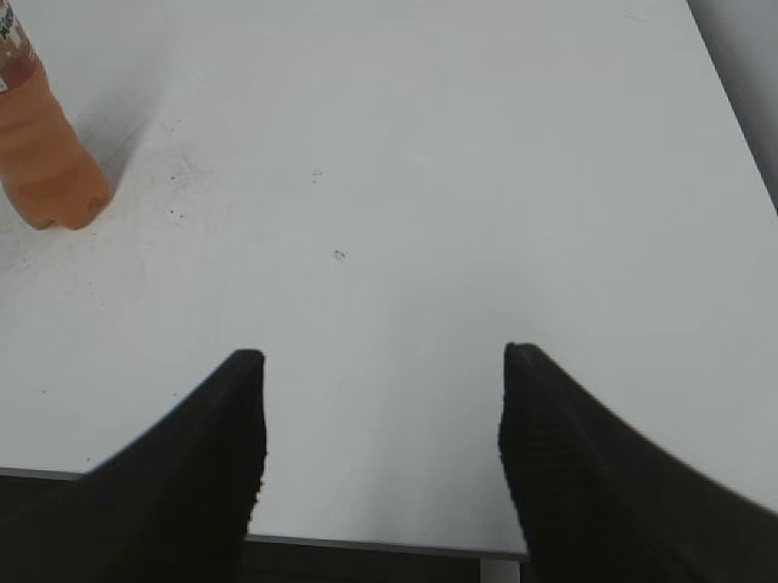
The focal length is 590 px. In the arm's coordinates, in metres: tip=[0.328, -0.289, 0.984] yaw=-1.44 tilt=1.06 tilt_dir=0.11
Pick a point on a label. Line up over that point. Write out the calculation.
Label: pixel (17, 55)
Where the gripper would land: (367, 581)
Offset right in the picture ≈ -0.201 m
Offset up in the picture ≈ 0.252 m
Picture right, in the arm's axes = (cos(yaw), sin(yaw)) = (cos(-1.44), sin(-1.44)) = (0.130, -0.991)
Picture up, in the arm's axes = (-sin(yaw), cos(yaw)) = (0.991, 0.130)
Move = offset right · picture right + offset up · picture up = -0.201 · (0.130, -0.991) + 0.252 · (0.991, 0.130) = (0.224, 0.232) m
Goal = tip + move = (0.328, -0.289) + (0.224, 0.232) = (0.552, -0.057) m
Distance to move = √(0.224² + 0.232²) = 0.322 m
Lined up before moving (within 0.02 m)? 0.322 ≥ 0.02, so no
